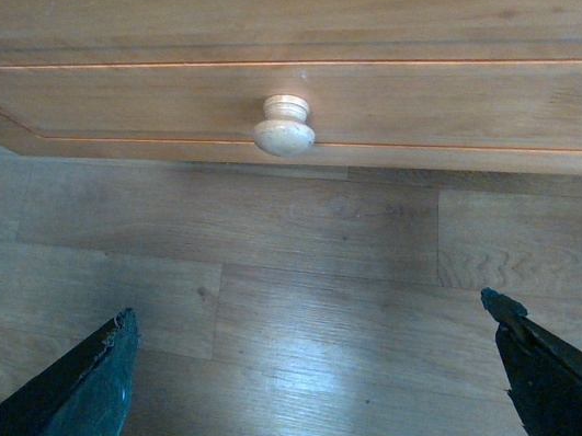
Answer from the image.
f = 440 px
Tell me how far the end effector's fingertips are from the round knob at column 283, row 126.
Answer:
The distance from the fingertips to the round knob at column 283, row 126 is 86 millimetres.
